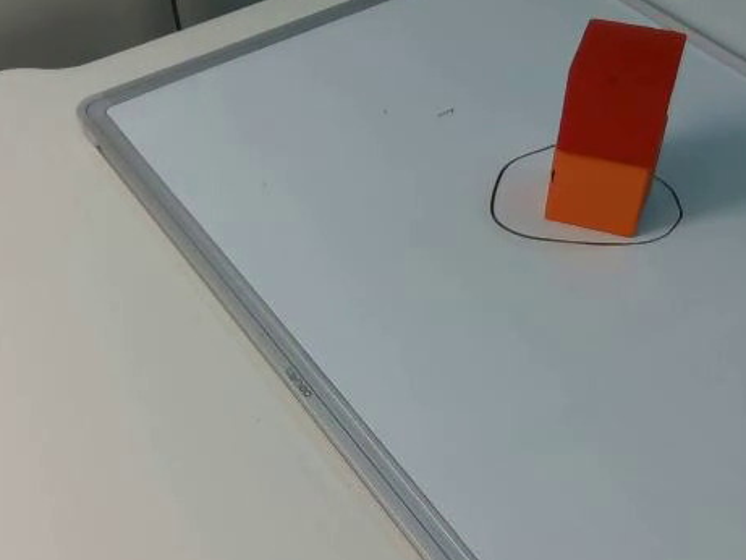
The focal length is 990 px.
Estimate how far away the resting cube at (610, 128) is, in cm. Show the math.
Real size ≈ 10.6 cm
Edges: (588, 227), (634, 26)
Size in pixels = √((634 − 588)² + (227 − 26)²) = 206 px
Depth = focal length × real size / size in pixels = 990 × 10.6 / 206 = 50.9 cm
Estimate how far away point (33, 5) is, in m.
0.73
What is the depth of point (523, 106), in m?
0.64
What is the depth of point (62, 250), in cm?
57.5
